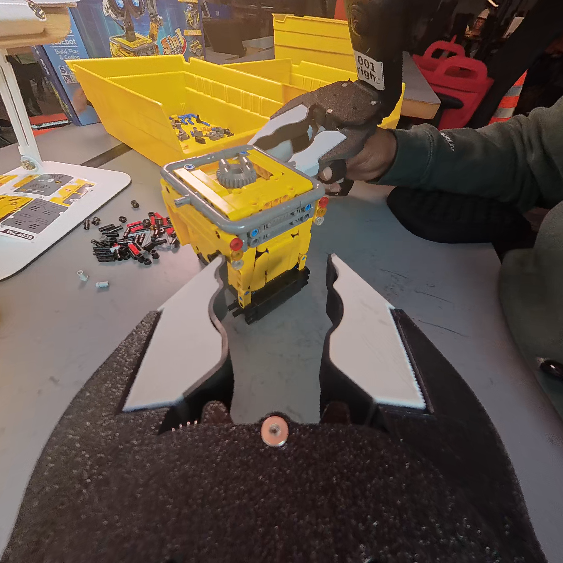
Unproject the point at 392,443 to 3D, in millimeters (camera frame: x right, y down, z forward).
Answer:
(24, 35, 50)

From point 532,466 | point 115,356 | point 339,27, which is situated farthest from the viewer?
point 339,27

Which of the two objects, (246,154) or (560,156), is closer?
(246,154)

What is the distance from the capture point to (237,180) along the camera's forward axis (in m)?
0.160

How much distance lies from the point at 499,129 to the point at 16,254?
1.900 ft

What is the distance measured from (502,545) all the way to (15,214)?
0.418 meters

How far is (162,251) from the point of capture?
26.1 cm

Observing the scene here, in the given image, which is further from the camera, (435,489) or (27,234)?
(27,234)

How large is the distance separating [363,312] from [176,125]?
21.16 inches

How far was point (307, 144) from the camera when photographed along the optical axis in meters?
0.284

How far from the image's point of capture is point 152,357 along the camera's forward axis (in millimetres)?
73

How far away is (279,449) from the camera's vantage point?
52 millimetres

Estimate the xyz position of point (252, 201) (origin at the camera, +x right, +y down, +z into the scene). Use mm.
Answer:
(-18, -50, 147)

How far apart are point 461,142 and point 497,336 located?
24.5cm

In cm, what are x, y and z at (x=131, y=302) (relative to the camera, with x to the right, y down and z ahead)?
(-13.7, 1.9, 21.6)

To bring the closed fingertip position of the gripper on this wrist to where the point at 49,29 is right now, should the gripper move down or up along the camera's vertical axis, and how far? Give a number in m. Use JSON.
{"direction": "up", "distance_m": 0.255}

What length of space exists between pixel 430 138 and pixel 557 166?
151 mm

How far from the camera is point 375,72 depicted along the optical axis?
226mm

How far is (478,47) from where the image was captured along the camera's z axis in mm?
3557

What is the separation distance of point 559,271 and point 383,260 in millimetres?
139

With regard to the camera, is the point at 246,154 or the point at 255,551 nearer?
the point at 255,551

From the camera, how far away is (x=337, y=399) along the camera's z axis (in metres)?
0.074

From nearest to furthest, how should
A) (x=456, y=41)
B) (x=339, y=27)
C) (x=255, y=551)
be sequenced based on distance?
(x=255, y=551)
(x=339, y=27)
(x=456, y=41)

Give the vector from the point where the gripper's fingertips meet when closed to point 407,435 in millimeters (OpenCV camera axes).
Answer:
(29, 50, -98)

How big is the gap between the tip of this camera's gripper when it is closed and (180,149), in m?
0.249

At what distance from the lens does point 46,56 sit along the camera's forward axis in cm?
39.1

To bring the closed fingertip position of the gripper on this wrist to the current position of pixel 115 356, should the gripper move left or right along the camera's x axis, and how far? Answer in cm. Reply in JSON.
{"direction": "left", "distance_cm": 5.1}
